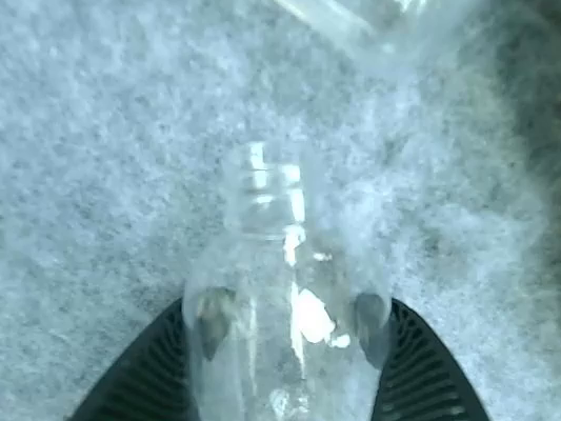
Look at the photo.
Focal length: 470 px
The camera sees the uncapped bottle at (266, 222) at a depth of 4.0in.
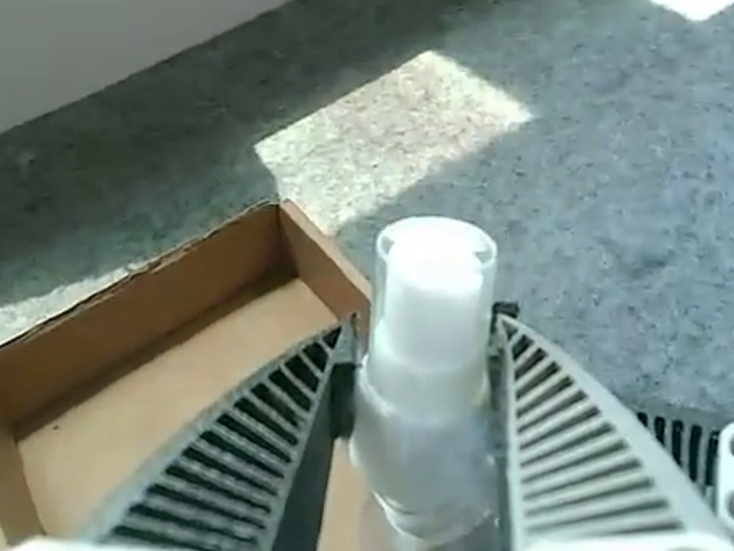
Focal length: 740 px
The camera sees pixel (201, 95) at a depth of 17.5in.
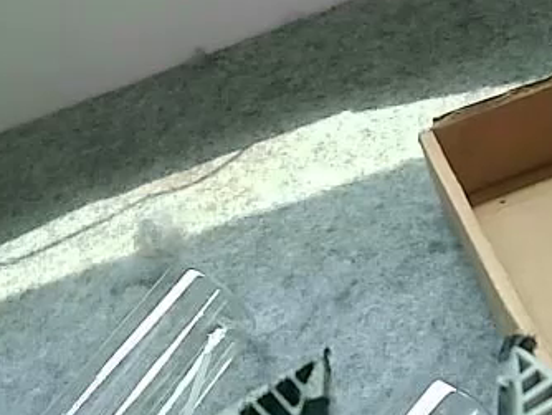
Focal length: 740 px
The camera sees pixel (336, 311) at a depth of 11.6in.
